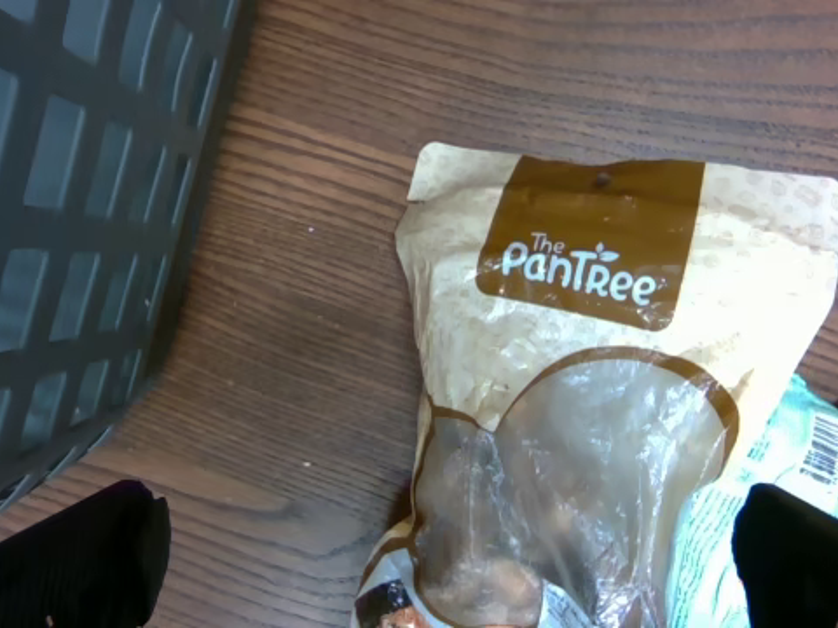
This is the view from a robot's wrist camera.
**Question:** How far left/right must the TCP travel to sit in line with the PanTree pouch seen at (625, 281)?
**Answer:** My estimate is 6.7 cm right.

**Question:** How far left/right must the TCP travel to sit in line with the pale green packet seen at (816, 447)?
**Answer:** My estimate is 14.8 cm right.

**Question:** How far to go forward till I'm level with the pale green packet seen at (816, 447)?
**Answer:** 10.1 cm ahead.

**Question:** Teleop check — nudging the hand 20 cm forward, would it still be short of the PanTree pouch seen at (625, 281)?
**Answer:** No.

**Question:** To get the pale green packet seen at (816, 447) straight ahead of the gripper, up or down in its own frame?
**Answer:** You'd move down.

